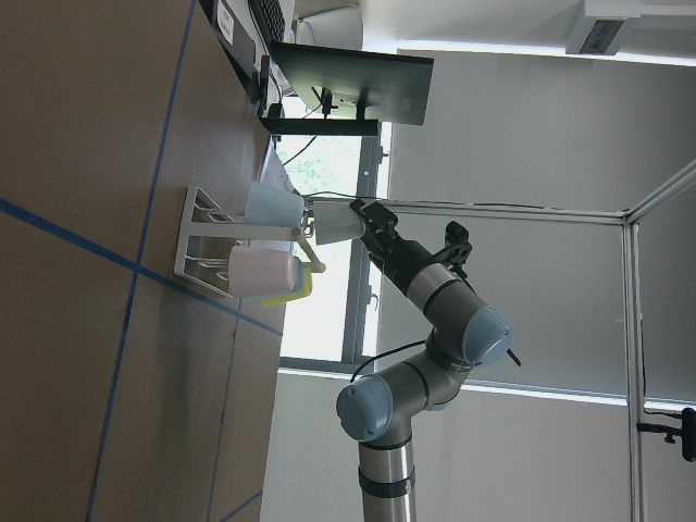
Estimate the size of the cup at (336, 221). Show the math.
Real size ≈ 7.1 cm
Edge pixels: (315, 223), (360, 219)
Size in pixels = √((360 − 315)² + (223 − 219)²) = 45 px
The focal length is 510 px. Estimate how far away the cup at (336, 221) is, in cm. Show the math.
Distance = focal length × real size ÷ size in pixels = 510 × 7.1 ÷ 45 = 80.5 cm
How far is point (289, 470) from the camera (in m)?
2.33
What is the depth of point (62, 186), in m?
0.47
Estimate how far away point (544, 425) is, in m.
2.29
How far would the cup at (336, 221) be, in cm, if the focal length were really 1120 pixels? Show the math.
Distance = focal length × real size ÷ size in pixels = 1120 × 7.1 ÷ 45 = 176.7 cm
